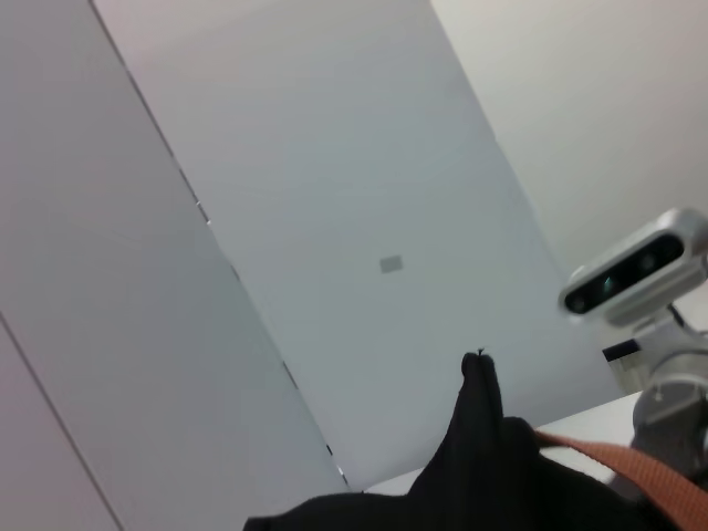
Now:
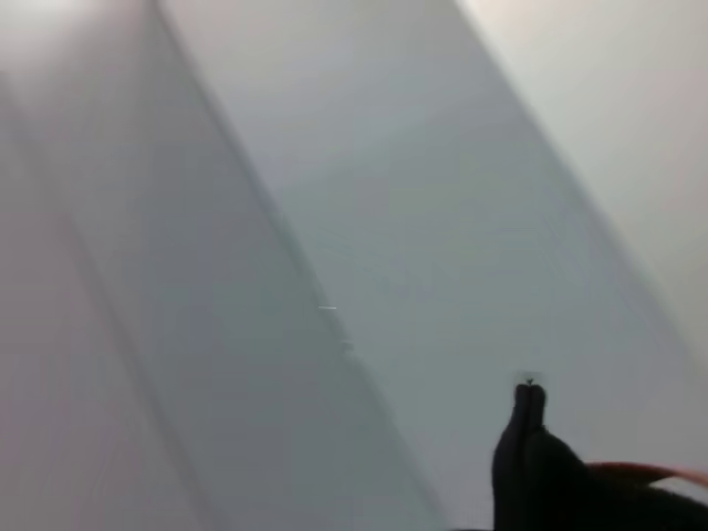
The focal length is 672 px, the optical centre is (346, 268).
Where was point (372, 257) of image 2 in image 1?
[242, 134]
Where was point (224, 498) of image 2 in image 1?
[94, 401]
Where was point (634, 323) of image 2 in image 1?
[498, 210]
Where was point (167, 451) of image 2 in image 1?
[26, 358]
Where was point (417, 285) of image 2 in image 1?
[291, 167]
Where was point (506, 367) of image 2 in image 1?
[377, 252]
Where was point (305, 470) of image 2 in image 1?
[178, 363]
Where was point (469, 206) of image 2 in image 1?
[347, 83]
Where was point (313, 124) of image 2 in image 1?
out of view
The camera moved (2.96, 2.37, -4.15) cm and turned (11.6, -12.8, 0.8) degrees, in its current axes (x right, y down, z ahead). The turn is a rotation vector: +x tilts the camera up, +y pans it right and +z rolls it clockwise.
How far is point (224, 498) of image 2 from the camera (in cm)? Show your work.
Same point in image 1: (94, 401)
Lens distortion: small
Without the rotation = (94, 401) rotated by (-11.6, 12.8, -0.8) degrees = (248, 541)
Shift in y = 541 - 498 = 43 px
Pixels from centre = 541 - 268 = 273 px
Depth = (focal length * move down - pixels from centre * move ahead) / shift = (672 * 2.37 - 273 * (-4.15)) / 43 = (1592.64 - (-1132.95)) / 43 = 2725.59 / 43 = 63.4 cm
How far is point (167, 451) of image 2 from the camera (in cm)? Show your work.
Same point in image 1: (26, 358)
Lens distortion: small
Without the rotation = (26, 358) rotated by (-11.6, 12.8, -0.8) degrees = (187, 493)
Shift in y = 493 - 451 = 42 px
Pixels from centre = 493 - 268 = 225 px
Depth = (focal length * move down - pixels from centre * move ahead) / shift = (672 * 2.37 - 225 * (-4.15)) / 42 = (1592.64 - (-933.75)) / 42 = 2526.39 / 42 = 60.2 cm
